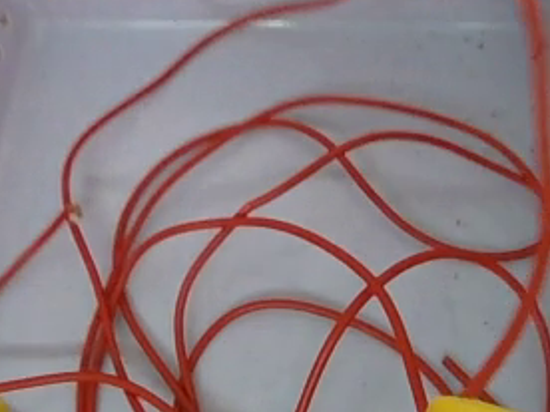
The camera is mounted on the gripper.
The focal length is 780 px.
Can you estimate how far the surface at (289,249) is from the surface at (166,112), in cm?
7.7cm
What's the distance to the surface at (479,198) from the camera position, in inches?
11.1in
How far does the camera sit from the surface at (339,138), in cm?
29.4cm
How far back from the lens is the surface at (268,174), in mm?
293mm
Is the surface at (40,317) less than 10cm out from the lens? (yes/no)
no
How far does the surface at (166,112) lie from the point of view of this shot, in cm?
30.9cm
